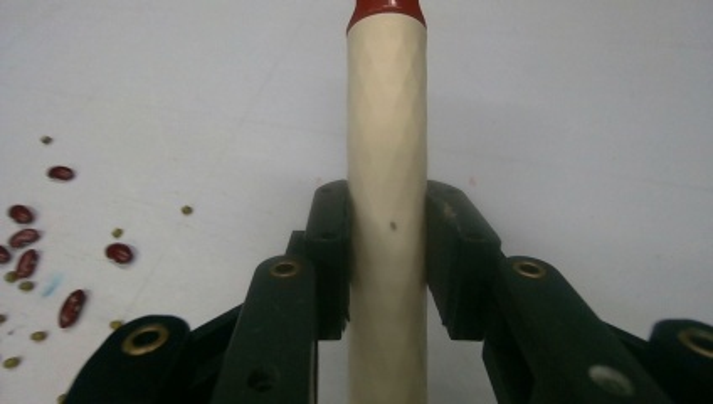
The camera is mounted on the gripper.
Nearer to camera: the spot at column 485, row 187, or the spot at column 211, row 79?
[A] the spot at column 485, row 187
[B] the spot at column 211, row 79
A

The spot at column 505, row 239 — depth?
[A] 31.6 cm
[B] 61.7 cm
[C] 16.2 cm
[D] 120.5 cm
C

The spot at column 285, row 96 closer than the spot at column 27, row 315?
[A] Yes
[B] No
B

I need the actual distance from the spot at column 488, row 154 to the spot at column 285, row 96, not the on-screen one.
[A] 2.9 cm
[B] 6.0 cm
[C] 12.5 cm
[D] 26.0 cm
C

I'd like the distance from the camera to the spot at column 488, row 154.
[A] 13.0 cm
[B] 18.8 cm
[C] 9.1 cm
[D] 6.3 cm
B

Would you say the spot at column 239, row 281 lies more than 10 cm from where the camera is?
[A] Yes
[B] No
A

What's the 3D distance the spot at column 505, row 239 to the spot at column 211, row 79?
[A] 44.5 cm
[B] 95.5 cm
[C] 205.2 cm
[D] 20.7 cm
D

